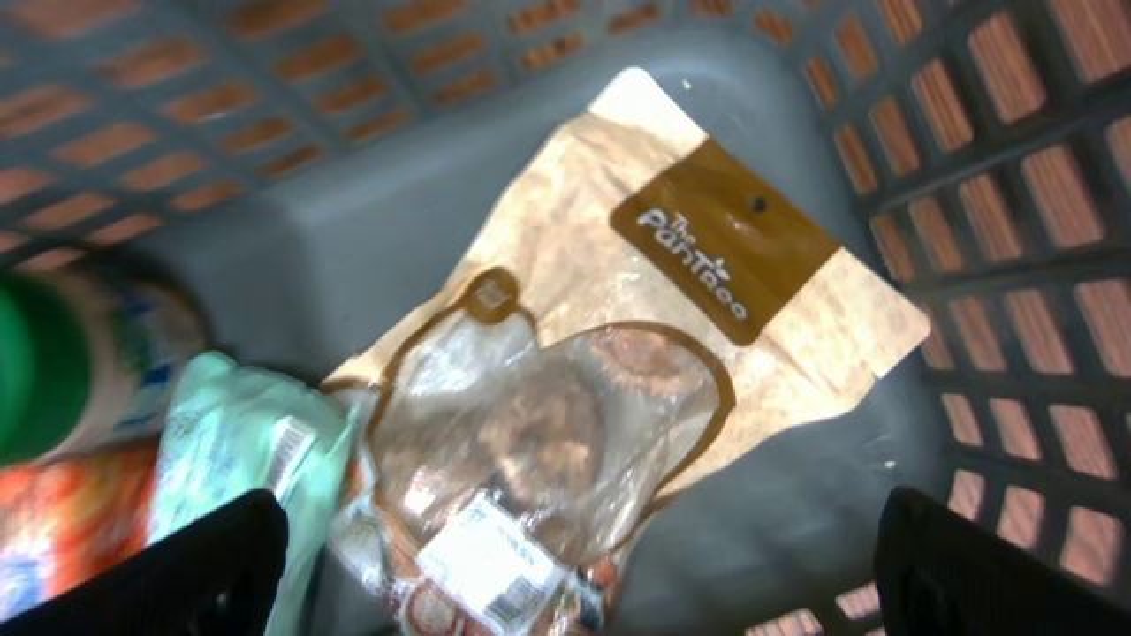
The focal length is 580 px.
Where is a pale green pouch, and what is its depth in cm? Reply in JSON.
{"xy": [257, 433], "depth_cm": 21.1}
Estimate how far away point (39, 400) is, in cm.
16.4
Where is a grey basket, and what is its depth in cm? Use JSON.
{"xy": [304, 131], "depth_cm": 19.9}
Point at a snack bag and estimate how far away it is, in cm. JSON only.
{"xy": [654, 324], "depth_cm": 20.5}
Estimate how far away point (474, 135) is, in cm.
23.5
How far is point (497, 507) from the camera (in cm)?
20.6
